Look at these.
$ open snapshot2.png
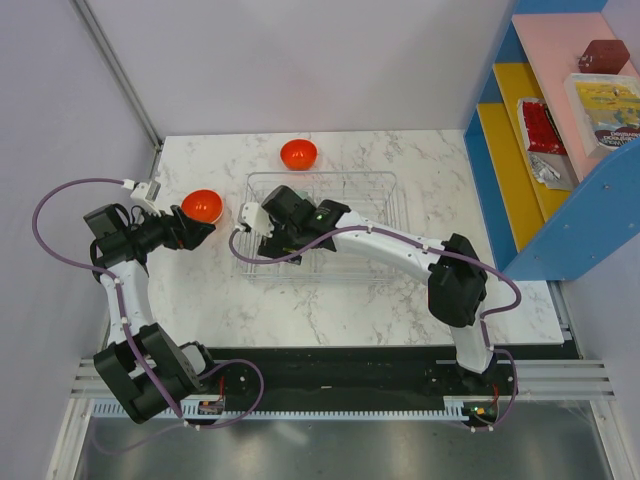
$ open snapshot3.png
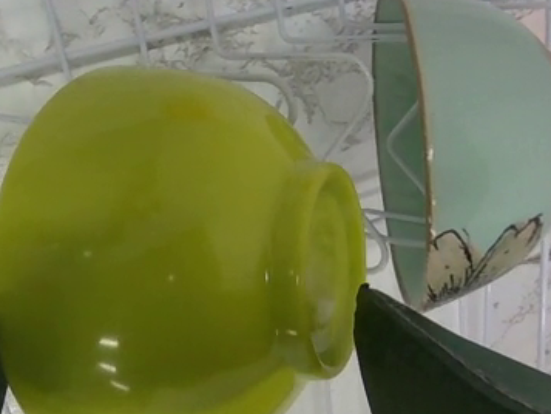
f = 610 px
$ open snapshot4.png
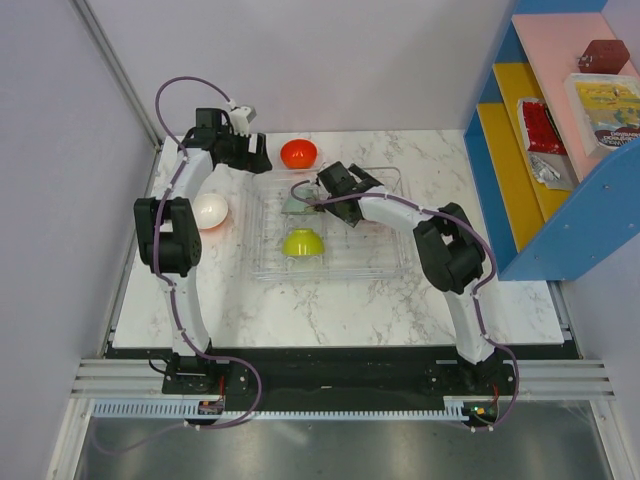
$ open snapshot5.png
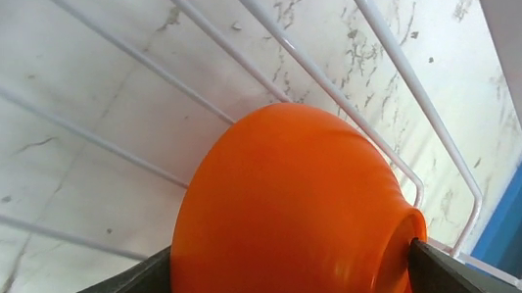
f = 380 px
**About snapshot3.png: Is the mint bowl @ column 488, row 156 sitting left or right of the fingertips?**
right

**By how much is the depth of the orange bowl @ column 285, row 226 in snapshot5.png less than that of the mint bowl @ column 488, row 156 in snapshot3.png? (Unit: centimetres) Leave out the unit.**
5.9

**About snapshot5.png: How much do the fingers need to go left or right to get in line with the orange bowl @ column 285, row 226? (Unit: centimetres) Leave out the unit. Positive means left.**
+0.3

